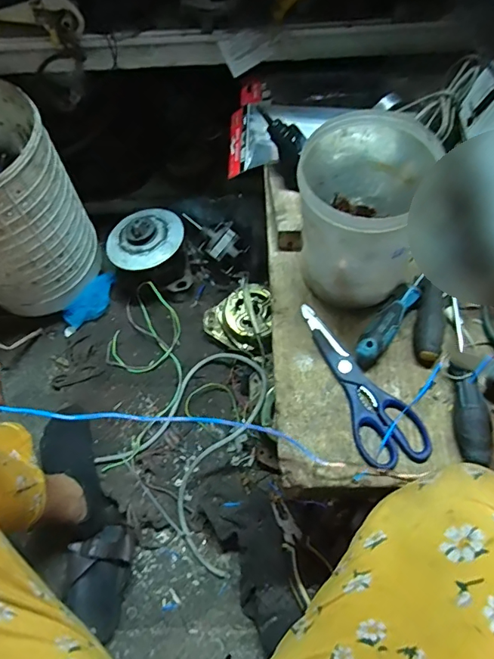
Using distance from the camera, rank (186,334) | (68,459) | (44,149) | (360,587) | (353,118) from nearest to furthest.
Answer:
(360,587)
(353,118)
(44,149)
(68,459)
(186,334)

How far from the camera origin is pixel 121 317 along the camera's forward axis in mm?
913

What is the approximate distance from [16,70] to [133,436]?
633 millimetres

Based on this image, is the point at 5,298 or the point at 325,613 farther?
the point at 5,298

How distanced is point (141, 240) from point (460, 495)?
0.670 meters

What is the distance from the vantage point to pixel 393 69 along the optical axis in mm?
654

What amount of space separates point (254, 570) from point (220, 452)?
0.621 feet

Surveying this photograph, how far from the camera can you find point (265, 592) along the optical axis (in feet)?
2.176

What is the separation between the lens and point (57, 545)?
0.720m

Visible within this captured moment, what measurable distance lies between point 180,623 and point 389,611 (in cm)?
44.1

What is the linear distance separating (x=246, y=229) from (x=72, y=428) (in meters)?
0.489

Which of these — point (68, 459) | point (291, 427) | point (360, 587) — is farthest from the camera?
point (68, 459)

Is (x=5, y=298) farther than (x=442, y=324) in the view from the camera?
Yes

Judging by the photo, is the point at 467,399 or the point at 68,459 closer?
the point at 467,399

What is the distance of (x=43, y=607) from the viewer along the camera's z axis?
0.417 meters

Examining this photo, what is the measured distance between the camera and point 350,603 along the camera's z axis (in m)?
0.402

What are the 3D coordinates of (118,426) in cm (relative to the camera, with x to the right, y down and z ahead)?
(-23.6, 17.7, 82.0)

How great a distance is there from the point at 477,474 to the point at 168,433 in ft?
1.742

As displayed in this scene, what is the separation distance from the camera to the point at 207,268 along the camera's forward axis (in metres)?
0.944

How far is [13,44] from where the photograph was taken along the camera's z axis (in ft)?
2.188

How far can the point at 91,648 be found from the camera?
447 mm

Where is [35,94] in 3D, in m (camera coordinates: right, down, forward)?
(-0.353, -0.391, 0.735)

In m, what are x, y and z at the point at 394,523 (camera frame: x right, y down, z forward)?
(0.134, 0.175, 0.412)
